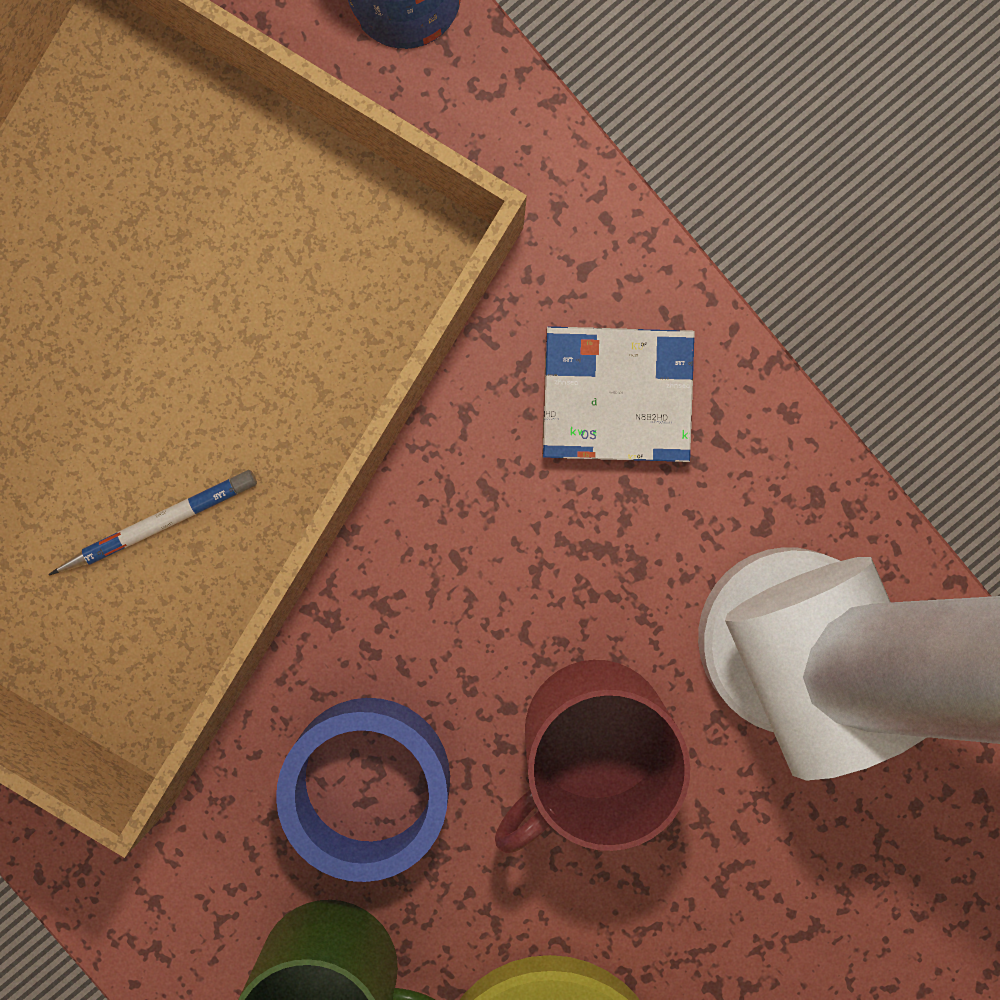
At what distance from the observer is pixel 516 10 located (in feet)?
5.06

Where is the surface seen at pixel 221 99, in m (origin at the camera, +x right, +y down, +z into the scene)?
(-0.163, -0.234, 0.892)

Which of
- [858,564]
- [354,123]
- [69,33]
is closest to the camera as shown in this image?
[858,564]

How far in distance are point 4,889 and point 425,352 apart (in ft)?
3.42

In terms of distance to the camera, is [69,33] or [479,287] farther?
[69,33]

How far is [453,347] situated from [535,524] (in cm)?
11.5

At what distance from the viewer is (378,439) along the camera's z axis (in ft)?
2.57

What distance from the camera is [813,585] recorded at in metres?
0.77

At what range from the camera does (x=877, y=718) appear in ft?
2.31

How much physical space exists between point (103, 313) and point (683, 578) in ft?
1.24

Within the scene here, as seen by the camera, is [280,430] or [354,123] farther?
[280,430]

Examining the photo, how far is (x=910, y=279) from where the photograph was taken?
5.094 feet

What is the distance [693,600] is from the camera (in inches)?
35.65

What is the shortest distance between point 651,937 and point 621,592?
20.8cm

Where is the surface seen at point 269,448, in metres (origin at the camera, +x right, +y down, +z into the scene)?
(-0.136, -0.030, 0.899)

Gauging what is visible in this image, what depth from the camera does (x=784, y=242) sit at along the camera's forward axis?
155.1 centimetres

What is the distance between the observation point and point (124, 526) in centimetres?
90.1

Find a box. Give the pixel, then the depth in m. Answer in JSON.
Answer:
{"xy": [618, 394], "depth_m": 0.875}
